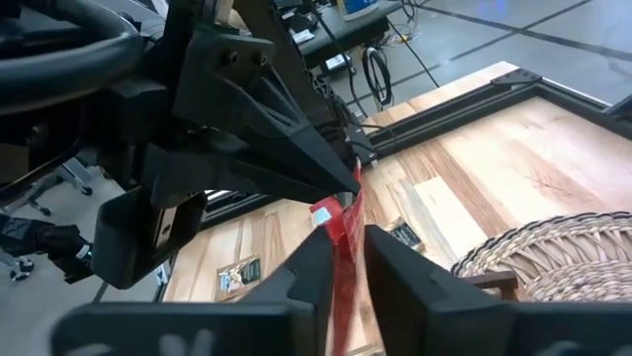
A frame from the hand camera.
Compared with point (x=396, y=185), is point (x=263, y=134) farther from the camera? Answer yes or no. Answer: No
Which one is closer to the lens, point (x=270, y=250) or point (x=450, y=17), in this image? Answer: Point (x=270, y=250)
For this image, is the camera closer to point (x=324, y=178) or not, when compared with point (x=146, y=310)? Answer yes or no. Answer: No
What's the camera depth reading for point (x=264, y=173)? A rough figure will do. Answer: 129 mm
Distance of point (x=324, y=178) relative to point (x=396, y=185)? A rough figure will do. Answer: 415 mm
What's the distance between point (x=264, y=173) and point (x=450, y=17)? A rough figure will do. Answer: 4244 mm
